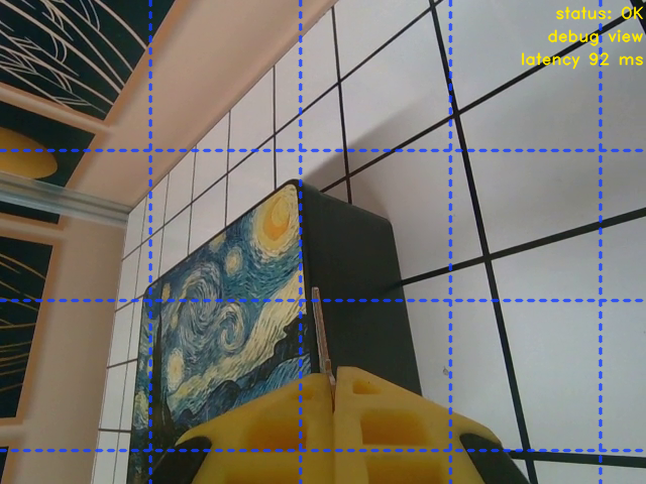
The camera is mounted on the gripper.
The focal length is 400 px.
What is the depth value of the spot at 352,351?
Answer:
Approx. 20.9 cm.
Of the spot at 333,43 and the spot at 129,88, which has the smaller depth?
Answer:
The spot at 333,43.
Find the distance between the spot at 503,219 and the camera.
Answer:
Approx. 22.2 cm.
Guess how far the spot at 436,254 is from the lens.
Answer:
Approx. 25.0 cm.
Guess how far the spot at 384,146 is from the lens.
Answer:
Approx. 30.4 cm.
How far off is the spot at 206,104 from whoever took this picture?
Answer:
Approx. 57.3 cm.
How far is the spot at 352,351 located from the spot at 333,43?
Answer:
Approx. 30.6 cm.
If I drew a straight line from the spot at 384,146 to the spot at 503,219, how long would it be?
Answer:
Approx. 11.5 cm.
